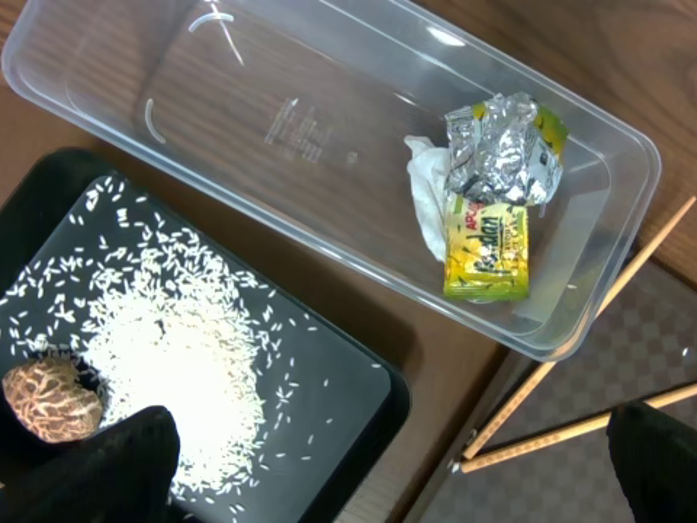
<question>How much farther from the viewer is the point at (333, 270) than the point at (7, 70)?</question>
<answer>Just about 3.6 in.</answer>
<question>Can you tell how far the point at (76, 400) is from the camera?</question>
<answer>Looks like 12.3 in.</answer>
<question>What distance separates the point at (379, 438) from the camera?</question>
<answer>The camera is 12.4 in from the point at (379, 438).</answer>
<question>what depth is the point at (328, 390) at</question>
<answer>Close to 12.9 in.</answer>
